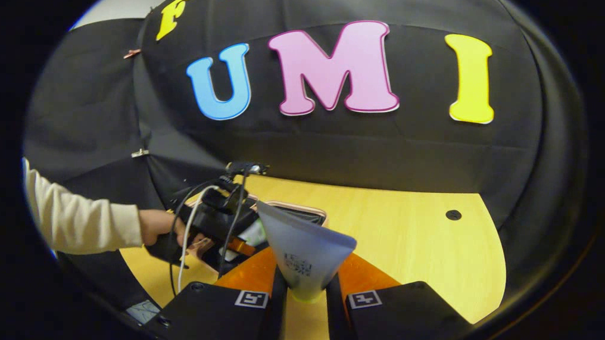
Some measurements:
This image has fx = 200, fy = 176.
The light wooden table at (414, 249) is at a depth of 37.5 cm.
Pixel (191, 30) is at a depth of 44.3 cm.
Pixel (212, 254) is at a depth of 37.9 cm.
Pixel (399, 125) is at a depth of 48.0 cm.
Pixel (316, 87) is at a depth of 49.9 cm.
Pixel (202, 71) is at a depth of 57.4 cm.
